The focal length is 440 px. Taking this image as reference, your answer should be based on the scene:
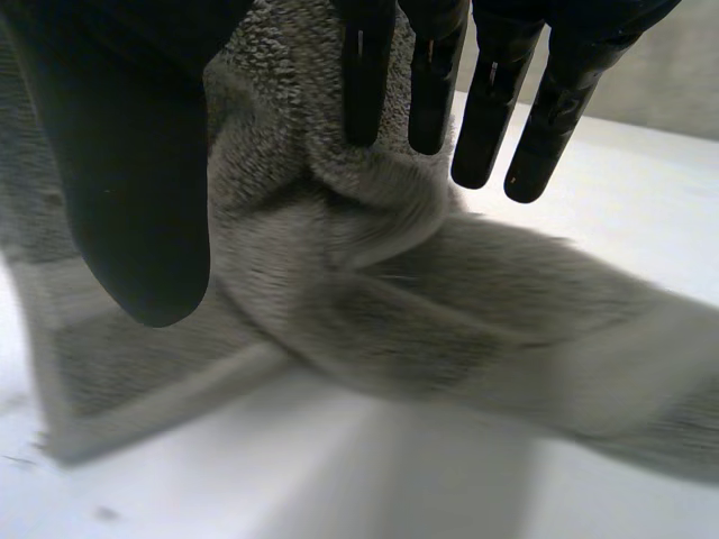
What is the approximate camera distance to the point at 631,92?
56.4 centimetres

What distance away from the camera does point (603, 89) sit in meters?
0.580

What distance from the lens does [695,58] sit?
0.516 meters

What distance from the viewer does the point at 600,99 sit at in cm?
58.7

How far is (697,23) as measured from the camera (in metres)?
0.504

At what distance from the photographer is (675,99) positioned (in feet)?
1.773

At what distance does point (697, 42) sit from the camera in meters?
0.510

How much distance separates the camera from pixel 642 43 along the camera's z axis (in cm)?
53.9

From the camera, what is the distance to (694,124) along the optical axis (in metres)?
0.539
